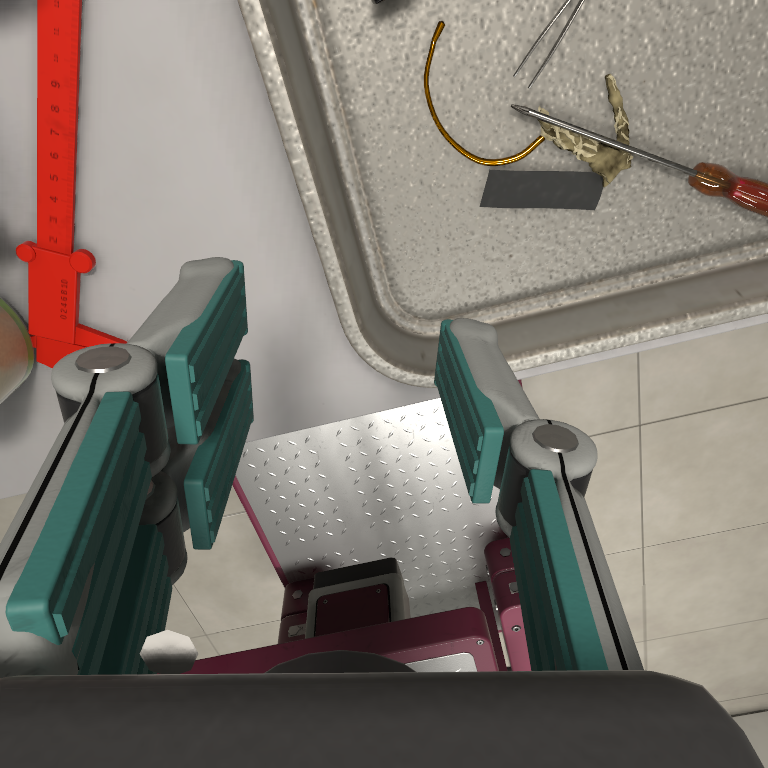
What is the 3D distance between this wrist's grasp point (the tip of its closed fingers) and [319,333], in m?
0.190

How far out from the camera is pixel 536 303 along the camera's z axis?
1.024ft

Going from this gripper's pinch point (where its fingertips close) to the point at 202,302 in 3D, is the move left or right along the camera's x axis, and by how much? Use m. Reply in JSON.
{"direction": "left", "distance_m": 0.025}

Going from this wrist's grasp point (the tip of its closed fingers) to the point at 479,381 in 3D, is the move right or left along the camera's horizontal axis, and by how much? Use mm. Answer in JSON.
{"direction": "right", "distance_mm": 28}

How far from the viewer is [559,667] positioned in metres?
0.069

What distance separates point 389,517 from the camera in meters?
1.095

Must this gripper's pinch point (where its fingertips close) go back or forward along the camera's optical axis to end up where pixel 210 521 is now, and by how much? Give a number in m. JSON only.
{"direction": "back", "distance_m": 0.020}

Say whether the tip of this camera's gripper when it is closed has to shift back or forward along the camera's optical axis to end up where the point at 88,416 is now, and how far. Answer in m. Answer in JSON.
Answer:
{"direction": "back", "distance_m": 0.054}

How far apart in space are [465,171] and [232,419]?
0.197 metres

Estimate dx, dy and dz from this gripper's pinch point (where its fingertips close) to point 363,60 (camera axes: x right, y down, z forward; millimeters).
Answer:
(0, -139, 118)

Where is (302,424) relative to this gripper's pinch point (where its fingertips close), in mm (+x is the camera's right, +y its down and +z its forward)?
(-40, 24, 216)

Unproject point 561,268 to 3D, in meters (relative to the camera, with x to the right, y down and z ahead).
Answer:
(0.092, -0.060, 0.302)

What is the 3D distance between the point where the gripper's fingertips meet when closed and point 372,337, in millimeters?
161

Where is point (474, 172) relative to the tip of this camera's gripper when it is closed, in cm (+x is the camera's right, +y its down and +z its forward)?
(5.2, -10.0, 14.4)

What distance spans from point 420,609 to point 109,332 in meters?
1.074

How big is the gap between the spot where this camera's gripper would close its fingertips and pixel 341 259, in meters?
0.147

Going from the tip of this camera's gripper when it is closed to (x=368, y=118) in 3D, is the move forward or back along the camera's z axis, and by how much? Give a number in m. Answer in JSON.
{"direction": "forward", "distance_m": 0.130}

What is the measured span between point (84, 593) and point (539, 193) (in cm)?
26.6

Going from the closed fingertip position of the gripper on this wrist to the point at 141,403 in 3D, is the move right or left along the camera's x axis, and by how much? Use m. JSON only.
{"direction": "left", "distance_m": 0.028}

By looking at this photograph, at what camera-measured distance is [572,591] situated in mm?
74
